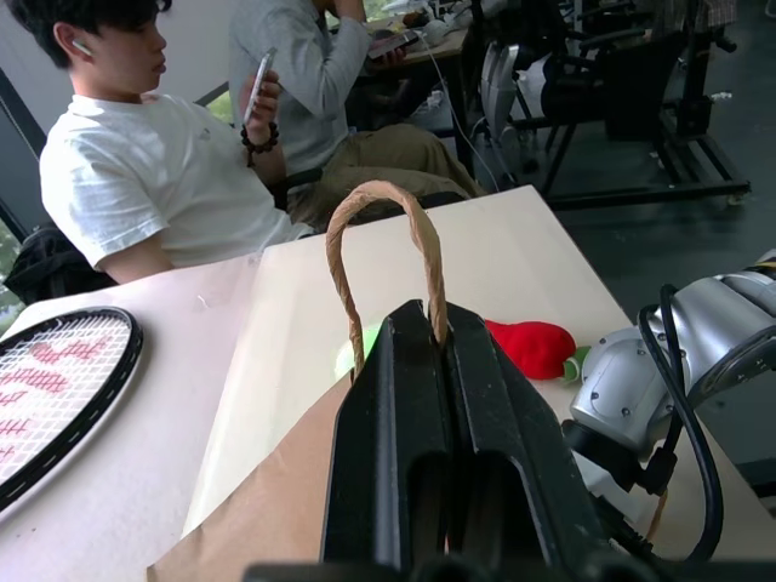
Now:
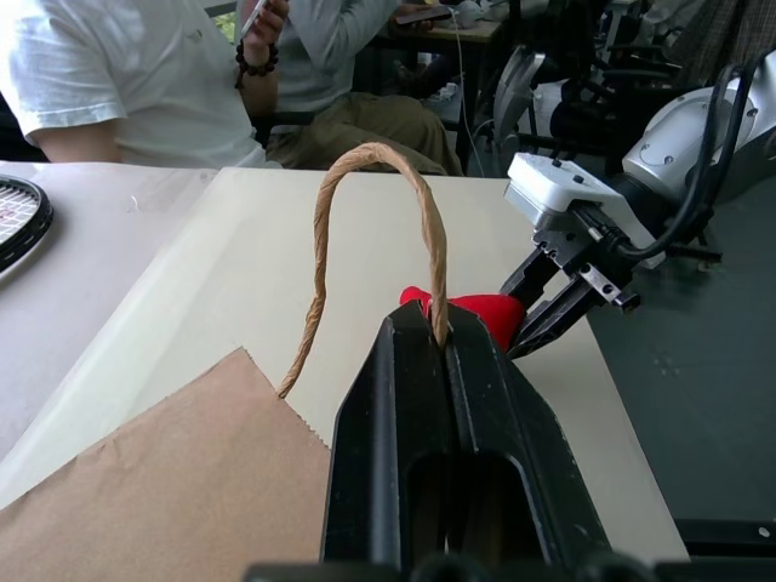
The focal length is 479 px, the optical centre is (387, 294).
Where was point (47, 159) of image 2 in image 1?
[114, 280]
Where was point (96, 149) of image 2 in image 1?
[150, 260]
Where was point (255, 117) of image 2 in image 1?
[271, 185]
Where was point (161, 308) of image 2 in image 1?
[256, 388]
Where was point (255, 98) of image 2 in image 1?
[267, 171]
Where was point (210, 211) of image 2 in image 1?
[267, 292]
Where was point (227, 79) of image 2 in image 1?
[239, 161]
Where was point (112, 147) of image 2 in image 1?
[161, 253]
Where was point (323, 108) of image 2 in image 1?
[327, 159]
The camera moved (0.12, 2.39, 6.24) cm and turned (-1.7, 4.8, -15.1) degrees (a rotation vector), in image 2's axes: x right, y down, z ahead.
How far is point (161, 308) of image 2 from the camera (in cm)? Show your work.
Match in image 1: (256, 388)
Lens distortion: small
With the camera's turn undone = (256, 388) rotated by (1.7, -4.8, 15.1) degrees = (194, 332)
Disparity in x = 194 - 161 = 33 px
Pixels from centre = 194 - 387 = -193 px
Depth = (focal length × move right - pixels from centre × move ahead) / disparity = (479 × 0.12 - (-193) × 6.24) / 33 = (57.48 - (-1204.32)) / 33 = 1261.8 / 33 = 38.2 cm
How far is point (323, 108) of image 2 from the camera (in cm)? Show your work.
Match in image 1: (327, 159)
Lens distortion: small
With the camera's turn undone = (327, 159) rotated by (1.7, -4.8, 15.1) degrees = (326, 126)
Disparity in y = 126 - 108 = 18 px
Pixels from centre = 126 - 294 = -168 px
Depth = (focal length × move down - pixels from centre × move ahead) / disparity = (479 × 2.39 - (-168) × 6.24) / 18 = (1144.81 - (-1048.32)) / 18 = 2193.13 / 18 = 121.8 cm
